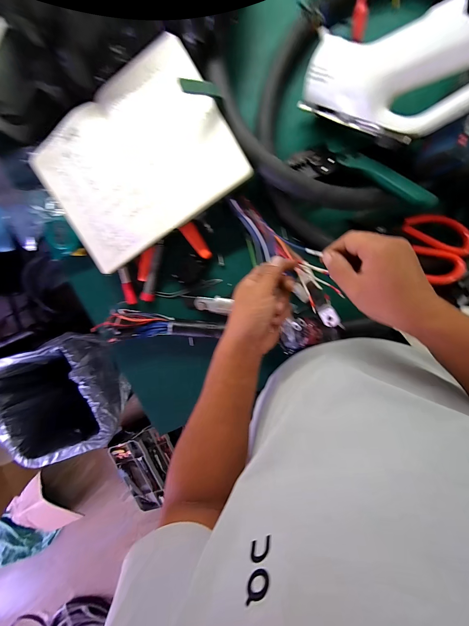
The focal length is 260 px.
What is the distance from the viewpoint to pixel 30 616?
66.85 inches

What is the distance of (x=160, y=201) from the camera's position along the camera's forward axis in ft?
1.282

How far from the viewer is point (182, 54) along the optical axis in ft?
1.142

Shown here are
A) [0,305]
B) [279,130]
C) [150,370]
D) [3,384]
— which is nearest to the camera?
[279,130]

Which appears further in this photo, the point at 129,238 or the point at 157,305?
the point at 157,305

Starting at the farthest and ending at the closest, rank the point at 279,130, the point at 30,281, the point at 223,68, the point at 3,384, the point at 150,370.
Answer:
the point at 30,281, the point at 3,384, the point at 150,370, the point at 279,130, the point at 223,68

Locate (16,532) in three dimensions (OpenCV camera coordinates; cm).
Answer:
(-129.5, 130.1, 151.9)

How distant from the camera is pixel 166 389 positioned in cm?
55.4

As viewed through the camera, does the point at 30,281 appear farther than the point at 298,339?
Yes

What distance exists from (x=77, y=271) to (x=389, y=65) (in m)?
0.541

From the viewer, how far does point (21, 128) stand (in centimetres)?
39.1

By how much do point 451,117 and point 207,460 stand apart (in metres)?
0.493

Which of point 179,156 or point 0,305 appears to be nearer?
point 179,156

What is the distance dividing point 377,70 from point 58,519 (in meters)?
2.257

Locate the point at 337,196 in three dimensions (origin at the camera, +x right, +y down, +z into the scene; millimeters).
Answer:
(149, -169, 371)

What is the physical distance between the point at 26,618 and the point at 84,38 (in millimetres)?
2991

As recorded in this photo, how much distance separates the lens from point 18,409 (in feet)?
2.968

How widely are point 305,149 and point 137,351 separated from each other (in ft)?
1.529

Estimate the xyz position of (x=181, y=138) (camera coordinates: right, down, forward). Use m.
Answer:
(-0.077, -0.251, 0.368)

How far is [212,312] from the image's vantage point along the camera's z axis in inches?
17.51

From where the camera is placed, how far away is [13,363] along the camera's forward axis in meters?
0.821

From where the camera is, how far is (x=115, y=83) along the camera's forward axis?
36.5cm

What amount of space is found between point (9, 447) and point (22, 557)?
138.2cm
